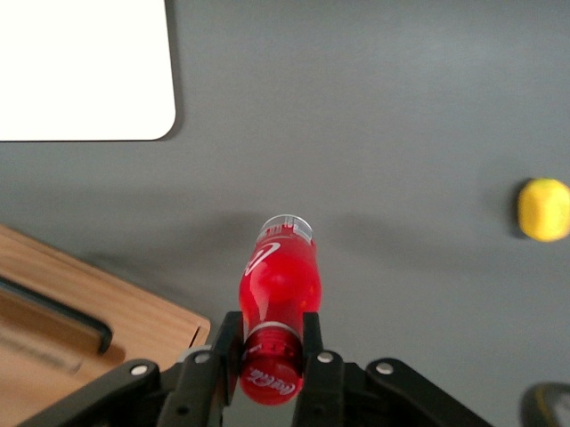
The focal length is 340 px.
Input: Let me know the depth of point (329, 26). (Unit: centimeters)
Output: 38.7 centimeters
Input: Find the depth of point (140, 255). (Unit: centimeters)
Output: 47.5 centimeters
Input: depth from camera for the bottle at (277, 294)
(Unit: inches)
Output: 7.2 inches
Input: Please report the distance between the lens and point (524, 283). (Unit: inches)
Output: 19.0 inches
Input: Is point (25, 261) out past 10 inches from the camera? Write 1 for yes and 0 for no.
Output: 1
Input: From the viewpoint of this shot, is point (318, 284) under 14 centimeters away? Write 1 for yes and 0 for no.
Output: 0
